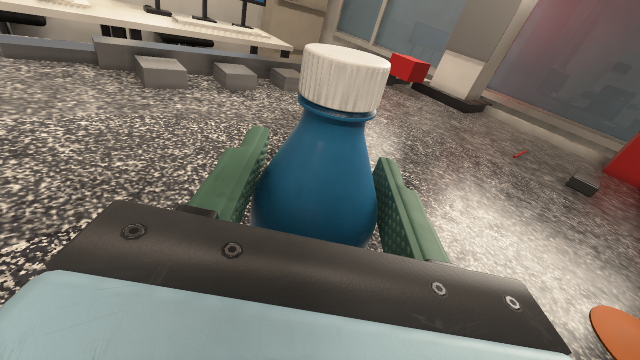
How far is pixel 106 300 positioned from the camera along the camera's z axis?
43mm

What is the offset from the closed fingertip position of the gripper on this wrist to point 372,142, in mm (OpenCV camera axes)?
(181, -117, 753)

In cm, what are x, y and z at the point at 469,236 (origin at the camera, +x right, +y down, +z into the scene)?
(34.4, 13.0, 60.0)

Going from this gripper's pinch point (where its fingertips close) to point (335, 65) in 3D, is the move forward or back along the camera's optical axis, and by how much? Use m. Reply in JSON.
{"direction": "back", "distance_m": 0.070}

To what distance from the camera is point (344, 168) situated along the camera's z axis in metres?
0.102

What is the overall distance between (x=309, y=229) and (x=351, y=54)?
2.64 inches

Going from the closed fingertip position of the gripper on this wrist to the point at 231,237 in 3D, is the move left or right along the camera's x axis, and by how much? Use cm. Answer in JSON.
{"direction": "left", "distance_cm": 2.2}

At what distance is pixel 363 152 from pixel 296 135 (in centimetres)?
2.8

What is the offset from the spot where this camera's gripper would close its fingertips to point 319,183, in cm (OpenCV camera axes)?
(-0.1, 1.4, -5.1)

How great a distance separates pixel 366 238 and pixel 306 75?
73 millimetres

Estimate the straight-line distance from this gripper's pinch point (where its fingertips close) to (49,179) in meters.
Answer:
0.523

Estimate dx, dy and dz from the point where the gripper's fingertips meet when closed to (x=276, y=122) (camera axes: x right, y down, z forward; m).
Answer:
(-0.141, -0.171, 0.684)

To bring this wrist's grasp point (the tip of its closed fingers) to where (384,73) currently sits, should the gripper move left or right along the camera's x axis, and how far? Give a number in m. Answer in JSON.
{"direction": "right", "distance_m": 0.021}

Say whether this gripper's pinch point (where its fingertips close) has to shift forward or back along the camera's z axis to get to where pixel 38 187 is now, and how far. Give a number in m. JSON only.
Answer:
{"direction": "forward", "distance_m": 0.258}

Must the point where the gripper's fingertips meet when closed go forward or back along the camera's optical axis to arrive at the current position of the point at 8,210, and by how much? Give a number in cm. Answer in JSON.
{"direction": "forward", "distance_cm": 21.4}

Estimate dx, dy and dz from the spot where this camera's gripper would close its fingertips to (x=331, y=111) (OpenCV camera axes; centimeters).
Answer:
(0.3, -1.1, -6.0)

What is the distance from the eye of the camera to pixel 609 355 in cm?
42.9

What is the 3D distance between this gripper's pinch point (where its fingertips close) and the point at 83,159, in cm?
55.2

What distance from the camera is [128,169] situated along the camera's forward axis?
19.41 inches

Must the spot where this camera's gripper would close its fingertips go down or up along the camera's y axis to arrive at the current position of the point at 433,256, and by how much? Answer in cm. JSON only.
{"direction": "down", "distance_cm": 4.0}
